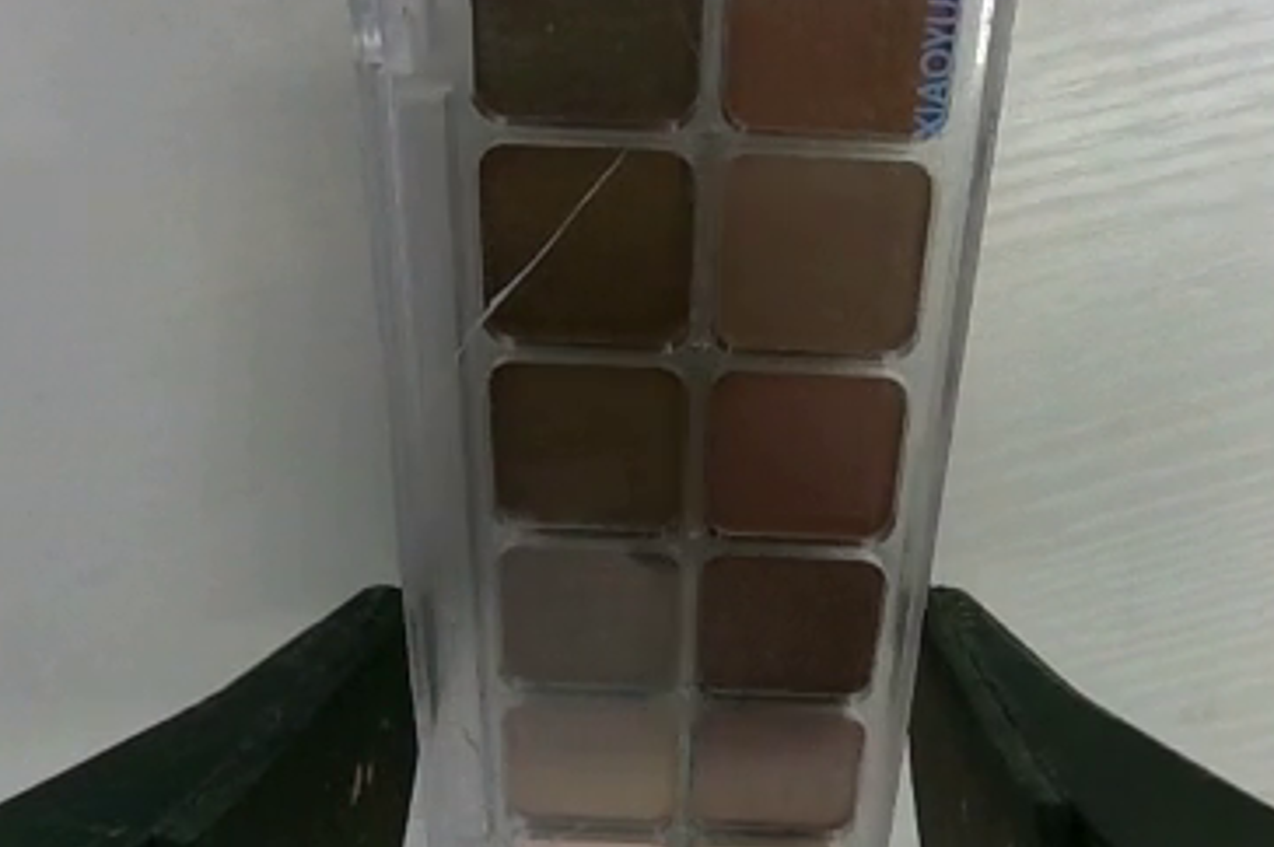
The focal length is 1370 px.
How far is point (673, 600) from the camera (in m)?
0.135
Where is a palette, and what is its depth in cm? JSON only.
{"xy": [684, 85], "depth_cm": 11.1}
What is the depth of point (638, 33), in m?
0.108
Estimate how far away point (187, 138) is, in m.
0.134
